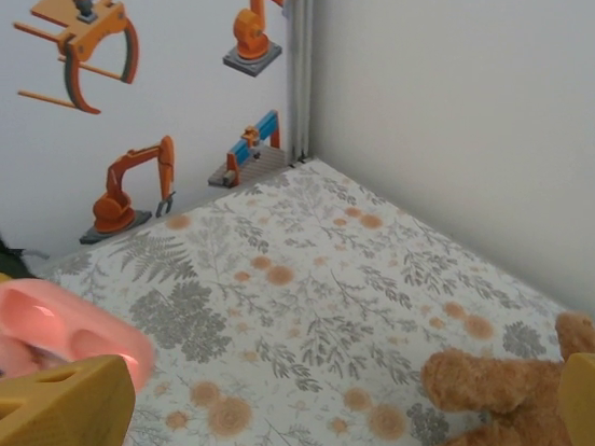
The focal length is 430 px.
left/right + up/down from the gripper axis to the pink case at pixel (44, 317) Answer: Left 10.3 centimetres; down 2.1 centimetres.
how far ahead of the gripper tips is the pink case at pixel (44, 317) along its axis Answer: 4.5 centimetres.
